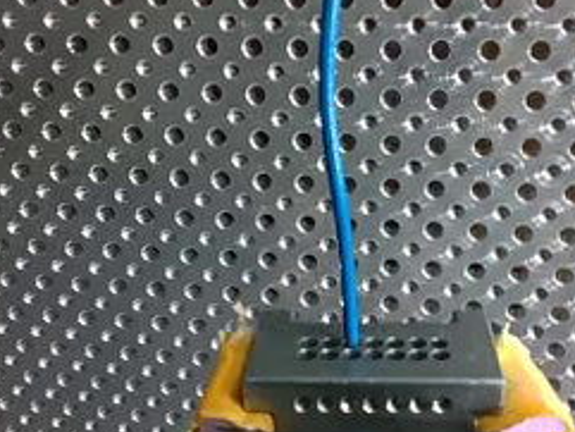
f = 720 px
Prompt: For this image, determine the depth of the point at (108, 158).
[A] 35 cm
[B] 10 cm
[C] 19 cm
[D] 66 cm
Response: A

Prompt: Distance from camera to the point at (172, 373): does it exceed 20 cm?
[A] No
[B] Yes
Response: B

Prompt: Can you tell if the point at (227, 263) is more than 30 cm away from the camera?
[A] Yes
[B] No
Response: A

Prompt: Tell me the distance from the viewpoint to the point at (120, 146).
[A] 68 cm
[B] 35 cm
[C] 18 cm
Response: B

